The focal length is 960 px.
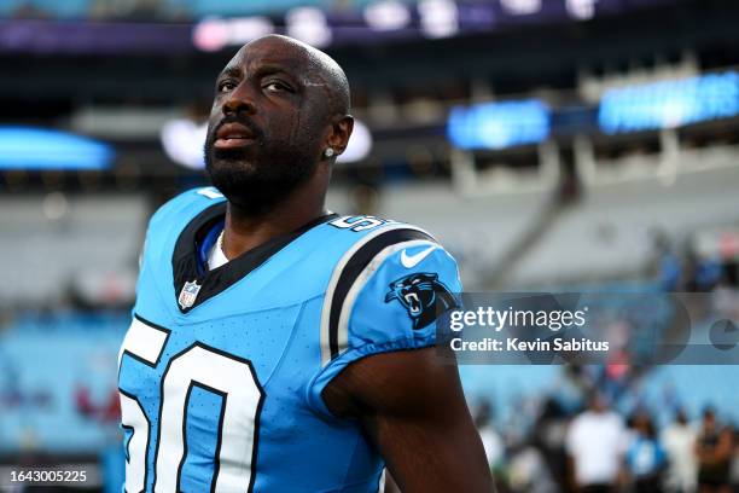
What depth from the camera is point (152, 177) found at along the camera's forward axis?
2708cm

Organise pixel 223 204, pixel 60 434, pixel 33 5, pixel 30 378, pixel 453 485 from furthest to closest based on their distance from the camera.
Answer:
pixel 33 5, pixel 30 378, pixel 60 434, pixel 223 204, pixel 453 485

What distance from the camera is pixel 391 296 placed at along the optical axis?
1.70 metres

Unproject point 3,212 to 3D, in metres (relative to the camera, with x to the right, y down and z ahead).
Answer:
(-9.80, -0.92, 25.81)

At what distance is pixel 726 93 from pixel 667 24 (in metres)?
2.85

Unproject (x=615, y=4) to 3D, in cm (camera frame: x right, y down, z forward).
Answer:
(566, -558, 2222)

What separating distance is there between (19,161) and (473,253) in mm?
12035

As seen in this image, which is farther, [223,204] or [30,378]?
[30,378]

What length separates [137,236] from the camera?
26.0m

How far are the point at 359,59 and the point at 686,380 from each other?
21292 mm

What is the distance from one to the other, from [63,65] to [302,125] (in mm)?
25844

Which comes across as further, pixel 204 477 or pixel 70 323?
pixel 70 323

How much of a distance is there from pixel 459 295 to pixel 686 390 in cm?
538

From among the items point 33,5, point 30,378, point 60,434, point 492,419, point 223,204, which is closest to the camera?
point 223,204

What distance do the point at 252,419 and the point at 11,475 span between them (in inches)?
86.4

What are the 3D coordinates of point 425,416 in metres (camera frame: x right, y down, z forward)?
(0.10, 0.30, 1.69)

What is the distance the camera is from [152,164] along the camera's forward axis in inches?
1021

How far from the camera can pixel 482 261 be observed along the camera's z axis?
22.5 metres

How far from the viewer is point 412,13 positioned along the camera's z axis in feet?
80.9

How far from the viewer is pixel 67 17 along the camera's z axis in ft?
82.5

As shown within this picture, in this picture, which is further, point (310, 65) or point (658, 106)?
point (658, 106)

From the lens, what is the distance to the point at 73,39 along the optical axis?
25031mm

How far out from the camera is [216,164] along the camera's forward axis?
1.90 metres
